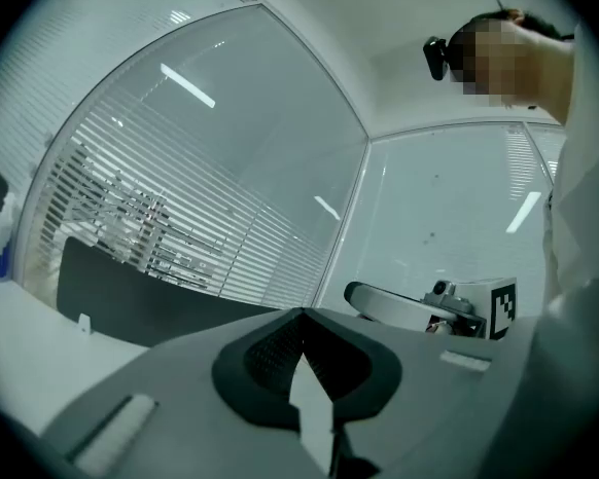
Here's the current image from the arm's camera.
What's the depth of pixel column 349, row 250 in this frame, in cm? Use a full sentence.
Measured from the camera, pixel column 349, row 250 is 82 centimetres away.
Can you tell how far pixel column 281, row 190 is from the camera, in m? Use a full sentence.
From where the picture was taken, pixel column 281, row 190 is about 0.61 metres away.
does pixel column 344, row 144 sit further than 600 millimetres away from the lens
yes
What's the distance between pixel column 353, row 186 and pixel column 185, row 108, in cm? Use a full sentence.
The straight-line distance between pixel column 353, row 186 and pixel column 185, row 108 is 93 centimetres.
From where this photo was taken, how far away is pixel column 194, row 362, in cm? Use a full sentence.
From where the picture was taken, pixel column 194, row 362 is about 5 centimetres away.
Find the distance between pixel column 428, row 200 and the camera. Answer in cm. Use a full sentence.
From the lens, pixel column 428, row 200 is about 60 centimetres away.
